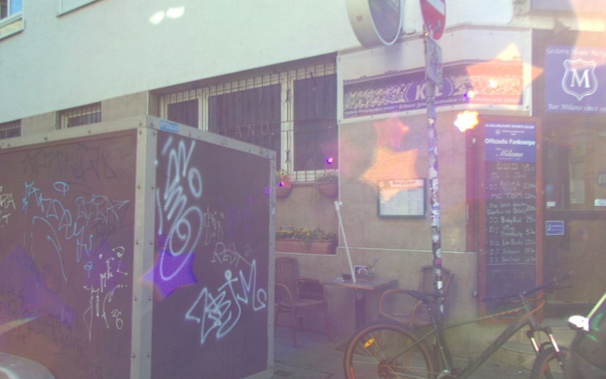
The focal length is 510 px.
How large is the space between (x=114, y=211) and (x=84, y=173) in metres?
0.32

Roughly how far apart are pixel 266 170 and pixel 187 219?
90cm

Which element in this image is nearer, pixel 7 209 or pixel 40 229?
pixel 40 229

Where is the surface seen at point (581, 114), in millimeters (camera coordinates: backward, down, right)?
(-5912, -750, 2853)

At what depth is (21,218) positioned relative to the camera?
9.51 feet

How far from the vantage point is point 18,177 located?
2.96 metres

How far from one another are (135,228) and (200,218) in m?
0.49

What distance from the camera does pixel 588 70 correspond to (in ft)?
19.5

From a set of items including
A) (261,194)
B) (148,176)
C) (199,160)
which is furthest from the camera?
(261,194)

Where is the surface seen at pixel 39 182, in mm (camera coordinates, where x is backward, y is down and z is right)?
(-2833, -46, -1552)

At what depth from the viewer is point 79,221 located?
267 centimetres

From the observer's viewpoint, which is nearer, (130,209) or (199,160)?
(130,209)

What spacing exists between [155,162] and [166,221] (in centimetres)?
30

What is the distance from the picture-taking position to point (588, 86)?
19.6 ft

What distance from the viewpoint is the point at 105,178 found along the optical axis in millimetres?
2574

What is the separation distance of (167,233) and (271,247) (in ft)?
3.51

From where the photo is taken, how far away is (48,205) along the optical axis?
2801mm

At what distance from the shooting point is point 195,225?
2.75 m

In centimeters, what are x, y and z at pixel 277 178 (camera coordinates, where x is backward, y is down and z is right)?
(-357, -7, -19)

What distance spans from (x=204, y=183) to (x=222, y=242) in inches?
15.3

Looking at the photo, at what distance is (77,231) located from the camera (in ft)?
8.76

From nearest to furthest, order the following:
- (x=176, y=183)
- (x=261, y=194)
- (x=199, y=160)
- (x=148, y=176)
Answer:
(x=148, y=176) → (x=176, y=183) → (x=199, y=160) → (x=261, y=194)

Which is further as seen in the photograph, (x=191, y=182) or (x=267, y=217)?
(x=267, y=217)
